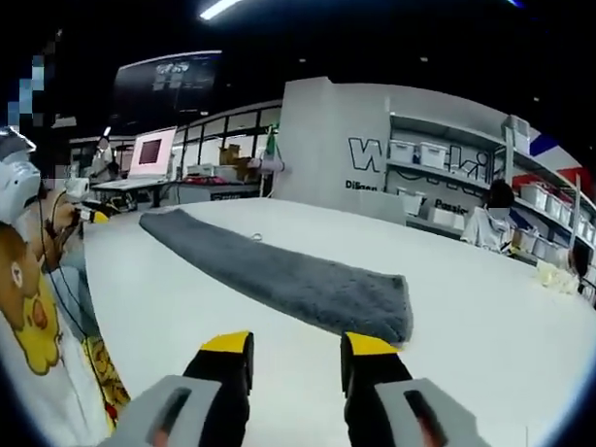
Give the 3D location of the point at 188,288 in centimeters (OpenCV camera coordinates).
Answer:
(-16.4, 9.5, 26.4)

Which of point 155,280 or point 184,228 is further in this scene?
point 184,228

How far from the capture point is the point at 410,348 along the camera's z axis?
18.5 centimetres

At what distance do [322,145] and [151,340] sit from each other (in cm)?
312.7

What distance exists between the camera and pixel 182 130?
16.761ft

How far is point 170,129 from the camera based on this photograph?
0.73 metres

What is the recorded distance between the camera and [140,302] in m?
0.20

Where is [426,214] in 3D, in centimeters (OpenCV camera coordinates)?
(178.7, -15.0, 244.5)

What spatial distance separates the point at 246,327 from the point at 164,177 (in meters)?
0.81

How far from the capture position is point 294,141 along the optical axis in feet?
10.10

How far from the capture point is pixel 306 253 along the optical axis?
18.63 inches

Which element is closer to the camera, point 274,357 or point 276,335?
point 274,357

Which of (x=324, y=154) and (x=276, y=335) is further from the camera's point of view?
(x=324, y=154)

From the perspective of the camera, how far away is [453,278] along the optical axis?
1.283 ft

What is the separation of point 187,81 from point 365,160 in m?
2.56

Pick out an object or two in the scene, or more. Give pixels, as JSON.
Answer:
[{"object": "small loop tag", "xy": [255, 237]}, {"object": "table", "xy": [472, 307]}]

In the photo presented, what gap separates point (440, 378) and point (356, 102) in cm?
328.9

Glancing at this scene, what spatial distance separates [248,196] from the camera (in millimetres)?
2991
